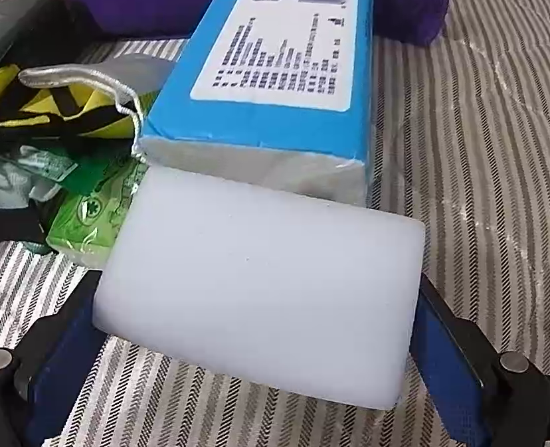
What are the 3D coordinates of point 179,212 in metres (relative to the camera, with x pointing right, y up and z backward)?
(-0.025, 0.003, -0.108)

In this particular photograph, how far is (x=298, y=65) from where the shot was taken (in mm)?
160

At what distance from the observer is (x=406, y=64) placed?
24.2cm

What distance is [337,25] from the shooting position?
0.17 meters

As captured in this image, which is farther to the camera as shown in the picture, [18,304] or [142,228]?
[18,304]

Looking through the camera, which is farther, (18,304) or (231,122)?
(18,304)

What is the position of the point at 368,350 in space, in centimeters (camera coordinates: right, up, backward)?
(2.2, -3.0, -9.2)

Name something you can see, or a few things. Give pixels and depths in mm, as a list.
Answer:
- striped bed cover (547, 180): 189 mm
- white sponge block (258, 287): 97 mm
- blue tissue pack (275, 61): 163 mm

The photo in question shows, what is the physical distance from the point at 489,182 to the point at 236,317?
162mm

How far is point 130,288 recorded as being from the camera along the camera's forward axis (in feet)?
0.32

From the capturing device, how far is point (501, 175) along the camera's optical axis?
19.5cm

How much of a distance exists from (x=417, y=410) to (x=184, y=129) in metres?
0.15

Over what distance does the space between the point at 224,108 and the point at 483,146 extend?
14.7 cm

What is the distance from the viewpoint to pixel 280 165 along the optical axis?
0.15m

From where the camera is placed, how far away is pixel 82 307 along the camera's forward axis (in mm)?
91

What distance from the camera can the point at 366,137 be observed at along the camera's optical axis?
0.474 ft

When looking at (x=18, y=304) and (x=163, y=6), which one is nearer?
(x=18, y=304)

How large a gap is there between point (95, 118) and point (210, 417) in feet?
0.46
